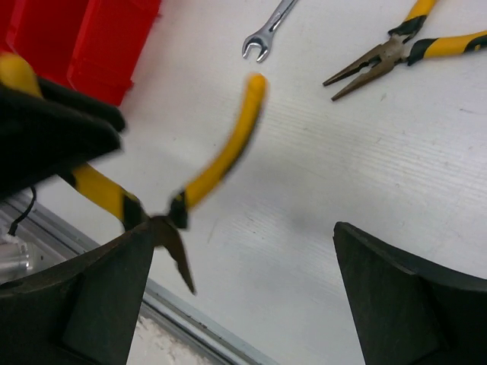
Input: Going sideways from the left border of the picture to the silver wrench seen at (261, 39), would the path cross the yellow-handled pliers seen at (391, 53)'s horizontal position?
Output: No.
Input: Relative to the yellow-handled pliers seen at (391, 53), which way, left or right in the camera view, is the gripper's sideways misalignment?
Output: Left.
